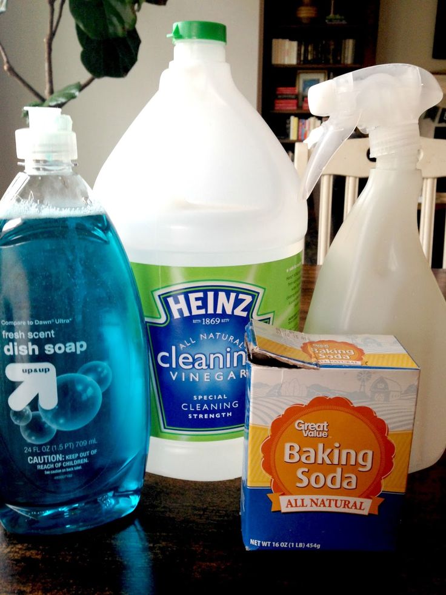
Q1. How long is the green jug cap near [198, 31] at its longest point? Round it. Spell it out.
A1. Four centimetres

Q2. Any idea how far the green jug cap near [198, 31] is from the baking soda box near [325, 440]? Round it. Spell it out.
A2. Twenty-seven centimetres

Q3. I'd like to know the width of the baking soda box. Round it. Spell it out.
A3. Nine centimetres

Q4. How far should the jaws open to grab the white pump dispenser cap near [46, 136]? Round it. Spell it out.
A4. Three centimetres

Q5. What is the distance between the camera and the white pump dispenser cap near [46, 136]? Round it. Spell it out.
A5. Forty-eight centimetres

